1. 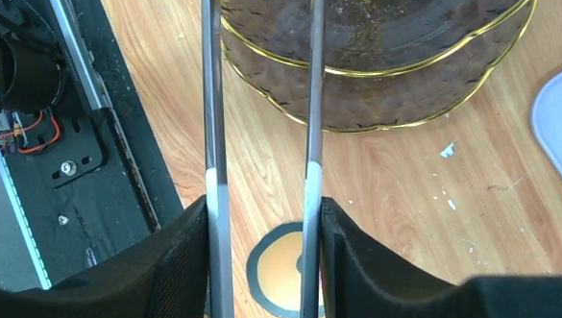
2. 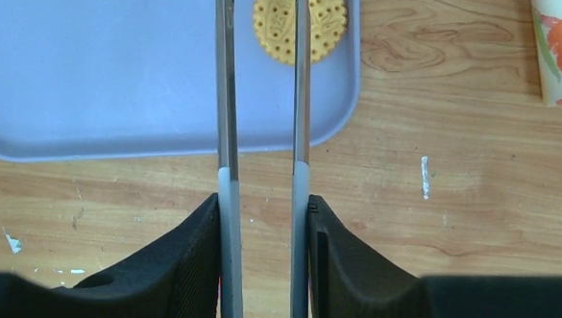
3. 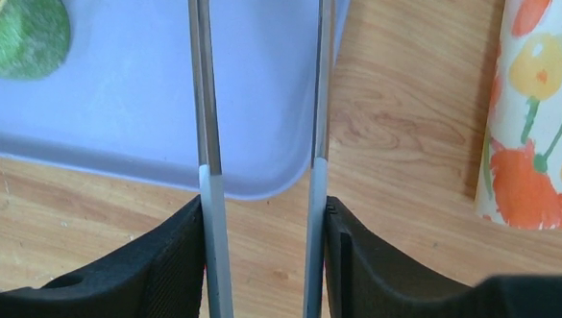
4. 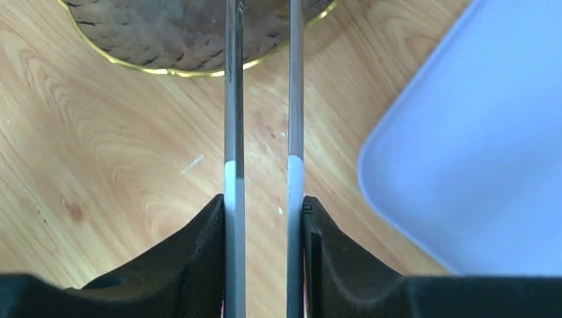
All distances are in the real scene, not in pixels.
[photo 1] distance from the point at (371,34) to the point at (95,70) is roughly 30 cm
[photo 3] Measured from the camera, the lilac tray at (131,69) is 21 cm away.
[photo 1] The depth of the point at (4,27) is 37 cm.
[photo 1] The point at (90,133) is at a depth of 38 cm.
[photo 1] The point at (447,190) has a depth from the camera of 32 cm.
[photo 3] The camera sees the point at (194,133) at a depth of 22 cm.
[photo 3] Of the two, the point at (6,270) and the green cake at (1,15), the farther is the point at (6,270).
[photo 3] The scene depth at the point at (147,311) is 8 cm.
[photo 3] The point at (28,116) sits 22 cm from the camera.
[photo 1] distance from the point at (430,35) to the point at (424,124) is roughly 14 cm
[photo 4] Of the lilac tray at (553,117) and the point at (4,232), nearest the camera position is the lilac tray at (553,117).
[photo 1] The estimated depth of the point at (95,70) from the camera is 40 cm.
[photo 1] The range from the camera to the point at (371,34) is 20 cm.
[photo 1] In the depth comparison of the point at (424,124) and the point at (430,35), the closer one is the point at (430,35).
